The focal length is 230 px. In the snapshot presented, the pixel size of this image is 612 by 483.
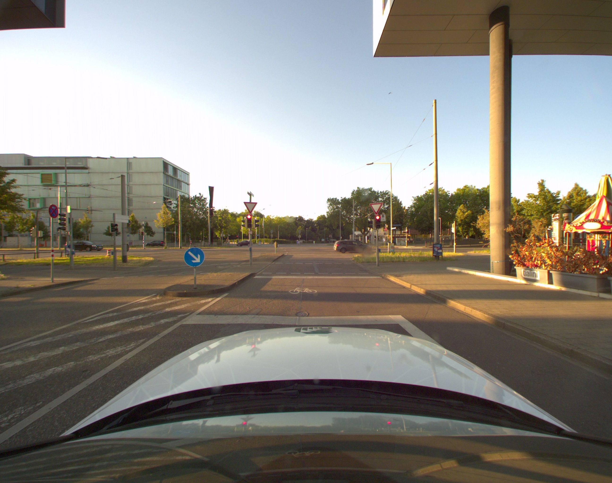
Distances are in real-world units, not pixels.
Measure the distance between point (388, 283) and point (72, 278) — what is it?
15.0 m

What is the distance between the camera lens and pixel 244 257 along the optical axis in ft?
69.2

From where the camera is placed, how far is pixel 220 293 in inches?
270

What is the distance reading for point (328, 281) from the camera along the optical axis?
8.98 metres

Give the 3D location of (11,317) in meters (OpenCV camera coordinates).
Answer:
(-6.66, 1.71, 5.10)

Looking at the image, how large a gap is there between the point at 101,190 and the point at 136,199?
11029mm

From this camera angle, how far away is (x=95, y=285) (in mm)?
9049

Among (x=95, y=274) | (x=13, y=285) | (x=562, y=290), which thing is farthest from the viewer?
(x=95, y=274)

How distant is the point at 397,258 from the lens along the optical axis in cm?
1744

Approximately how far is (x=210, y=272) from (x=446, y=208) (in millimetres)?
66582

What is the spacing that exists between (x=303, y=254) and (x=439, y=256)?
43.0ft

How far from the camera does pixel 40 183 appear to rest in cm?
6738

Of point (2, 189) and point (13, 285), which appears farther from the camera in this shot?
point (2, 189)

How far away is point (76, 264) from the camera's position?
16.3 meters

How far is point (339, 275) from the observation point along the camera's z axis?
10675 millimetres

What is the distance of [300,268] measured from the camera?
1330 cm

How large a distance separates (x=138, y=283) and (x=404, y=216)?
57.5m

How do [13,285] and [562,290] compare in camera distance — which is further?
[13,285]

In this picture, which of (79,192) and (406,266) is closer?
(406,266)

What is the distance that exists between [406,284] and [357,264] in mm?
7762

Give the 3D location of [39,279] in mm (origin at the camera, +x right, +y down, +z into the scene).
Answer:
(-12512, 1795, 10592)

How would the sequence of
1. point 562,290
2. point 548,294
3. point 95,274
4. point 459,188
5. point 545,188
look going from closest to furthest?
point 548,294
point 562,290
point 95,274
point 545,188
point 459,188

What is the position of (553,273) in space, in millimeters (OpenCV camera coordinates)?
(6876, 925, 6471)
